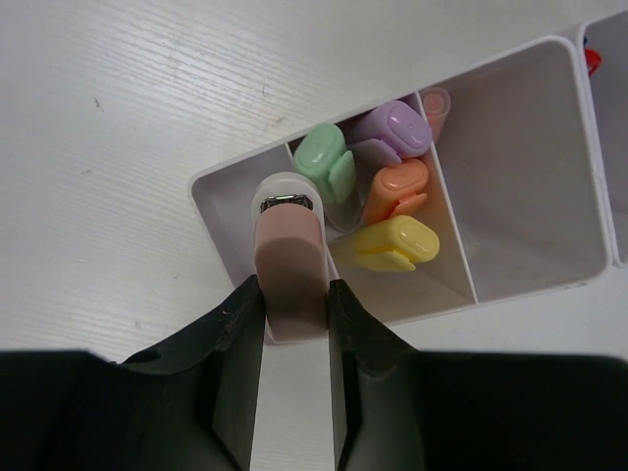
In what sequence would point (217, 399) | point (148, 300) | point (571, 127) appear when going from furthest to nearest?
point (148, 300), point (571, 127), point (217, 399)

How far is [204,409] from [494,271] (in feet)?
0.524

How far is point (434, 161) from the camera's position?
0.149 m

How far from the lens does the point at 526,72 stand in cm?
14.1

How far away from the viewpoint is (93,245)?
236 mm

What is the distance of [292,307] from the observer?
0.141 metres

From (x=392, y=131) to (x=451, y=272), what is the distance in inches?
2.77

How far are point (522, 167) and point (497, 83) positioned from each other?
3.8 cm

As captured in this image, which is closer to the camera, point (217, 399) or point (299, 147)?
point (217, 399)

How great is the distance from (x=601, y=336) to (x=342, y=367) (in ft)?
1.172

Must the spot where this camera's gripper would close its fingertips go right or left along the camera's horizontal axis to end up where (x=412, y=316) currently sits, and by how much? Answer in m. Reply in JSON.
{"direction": "right", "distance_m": 0.052}

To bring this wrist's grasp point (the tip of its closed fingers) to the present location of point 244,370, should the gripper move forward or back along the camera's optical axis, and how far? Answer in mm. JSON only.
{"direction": "back", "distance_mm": 49}

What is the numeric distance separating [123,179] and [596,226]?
0.242 meters

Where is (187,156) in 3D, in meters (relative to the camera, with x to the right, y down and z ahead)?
(-0.076, -0.052, 0.237)

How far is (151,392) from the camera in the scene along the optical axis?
46mm

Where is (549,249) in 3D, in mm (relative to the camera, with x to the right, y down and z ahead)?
(108, 4, 171)

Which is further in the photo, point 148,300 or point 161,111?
point 148,300

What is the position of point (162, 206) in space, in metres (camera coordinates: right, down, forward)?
(-0.093, -0.022, 0.239)

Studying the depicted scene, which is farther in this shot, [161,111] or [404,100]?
[161,111]

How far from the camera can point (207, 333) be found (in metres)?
0.089

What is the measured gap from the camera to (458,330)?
0.979 feet

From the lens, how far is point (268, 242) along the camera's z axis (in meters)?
0.129

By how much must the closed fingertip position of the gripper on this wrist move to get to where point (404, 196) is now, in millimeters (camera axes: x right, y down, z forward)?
(44, -35, 6)

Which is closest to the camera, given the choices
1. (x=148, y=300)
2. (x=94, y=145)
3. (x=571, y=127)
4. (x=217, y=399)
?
(x=217, y=399)

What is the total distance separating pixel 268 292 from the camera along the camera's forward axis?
13.6 centimetres

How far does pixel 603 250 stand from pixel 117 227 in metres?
0.251

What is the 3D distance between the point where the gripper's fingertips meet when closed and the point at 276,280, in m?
0.017
